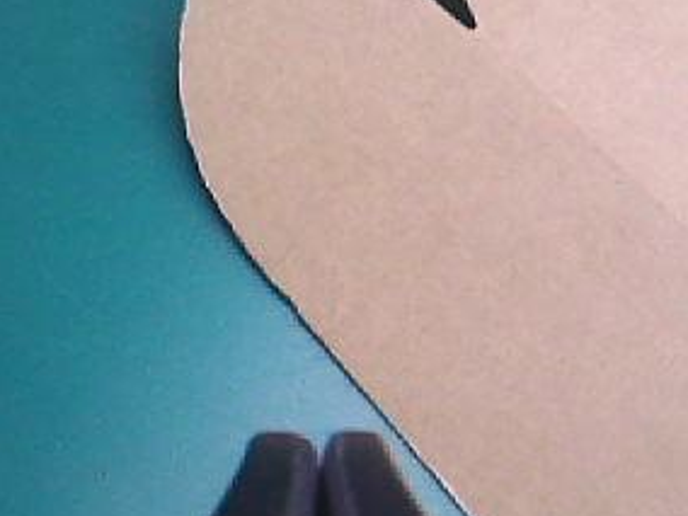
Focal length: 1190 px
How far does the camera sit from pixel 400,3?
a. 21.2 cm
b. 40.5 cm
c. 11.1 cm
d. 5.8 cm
b
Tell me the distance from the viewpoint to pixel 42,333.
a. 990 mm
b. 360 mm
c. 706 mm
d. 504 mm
b
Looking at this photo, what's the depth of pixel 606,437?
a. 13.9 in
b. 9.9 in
a
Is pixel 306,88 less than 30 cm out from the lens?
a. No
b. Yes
a
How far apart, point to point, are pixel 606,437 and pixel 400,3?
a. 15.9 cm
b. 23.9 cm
a
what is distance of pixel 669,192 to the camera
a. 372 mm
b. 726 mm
a
